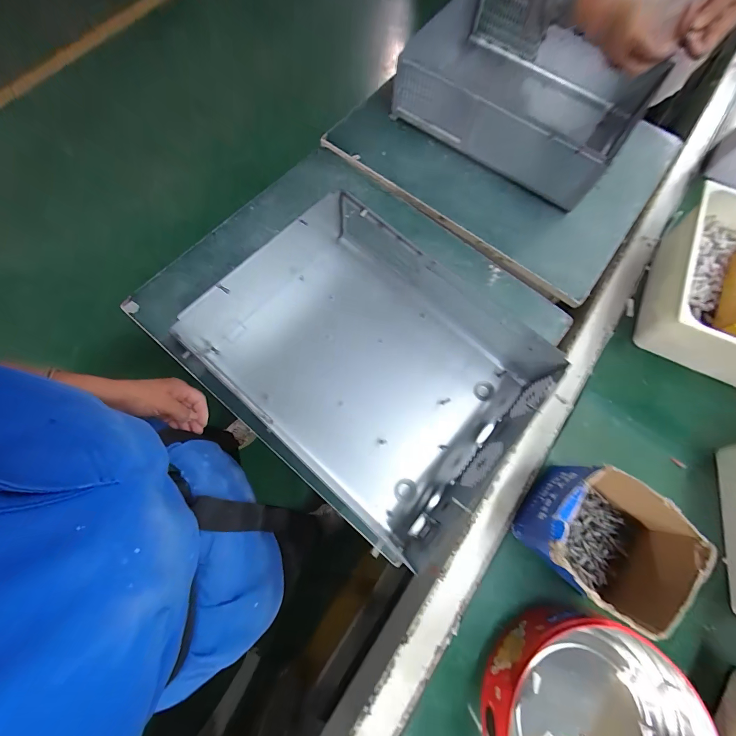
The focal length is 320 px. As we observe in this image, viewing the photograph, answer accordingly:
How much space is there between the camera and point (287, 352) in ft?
1.758

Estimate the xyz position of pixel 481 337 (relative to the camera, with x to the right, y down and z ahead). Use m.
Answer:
(0.182, -0.048, 0.511)

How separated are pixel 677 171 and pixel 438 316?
648mm

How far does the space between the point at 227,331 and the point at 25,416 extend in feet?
1.123

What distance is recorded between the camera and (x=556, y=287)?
1.887 ft

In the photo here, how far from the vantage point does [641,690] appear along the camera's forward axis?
1.327ft

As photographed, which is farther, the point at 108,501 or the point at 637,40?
the point at 637,40

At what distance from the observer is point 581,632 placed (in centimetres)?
42.6

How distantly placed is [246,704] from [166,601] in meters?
1.073

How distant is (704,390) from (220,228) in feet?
2.960

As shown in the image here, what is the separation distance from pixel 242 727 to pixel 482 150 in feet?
4.898

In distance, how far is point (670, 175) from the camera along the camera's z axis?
2.199ft

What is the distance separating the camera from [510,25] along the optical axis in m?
0.752

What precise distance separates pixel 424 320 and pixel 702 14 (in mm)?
628

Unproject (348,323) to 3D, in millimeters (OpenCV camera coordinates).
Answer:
(-34, -77, 550)

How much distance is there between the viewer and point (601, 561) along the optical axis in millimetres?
432

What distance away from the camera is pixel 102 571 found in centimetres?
16.5

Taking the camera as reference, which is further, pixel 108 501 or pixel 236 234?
pixel 236 234

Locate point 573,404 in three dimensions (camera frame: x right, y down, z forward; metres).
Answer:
(0.336, 0.059, 0.519)

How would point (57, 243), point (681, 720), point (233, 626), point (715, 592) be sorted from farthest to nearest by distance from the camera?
point (57, 243) > point (715, 592) > point (681, 720) > point (233, 626)

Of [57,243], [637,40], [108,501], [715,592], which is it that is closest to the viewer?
[108,501]

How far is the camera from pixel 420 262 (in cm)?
46.8

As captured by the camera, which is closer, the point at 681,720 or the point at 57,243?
the point at 681,720
